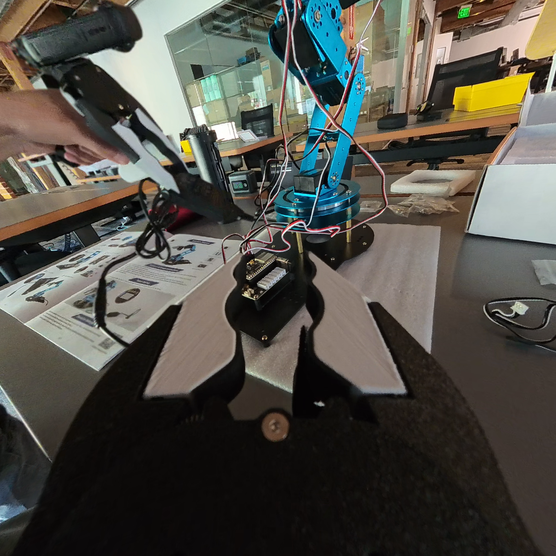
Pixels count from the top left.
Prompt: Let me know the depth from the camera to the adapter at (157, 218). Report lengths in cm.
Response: 31.9 cm

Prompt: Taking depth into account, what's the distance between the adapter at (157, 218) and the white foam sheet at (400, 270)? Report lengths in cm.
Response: 32.0 cm

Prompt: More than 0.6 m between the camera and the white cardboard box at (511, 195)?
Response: no

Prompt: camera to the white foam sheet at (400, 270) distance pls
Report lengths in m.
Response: 0.276 m

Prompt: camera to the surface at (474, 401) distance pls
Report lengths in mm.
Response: 155 mm

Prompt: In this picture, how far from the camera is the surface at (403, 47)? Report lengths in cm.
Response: 416.8 cm

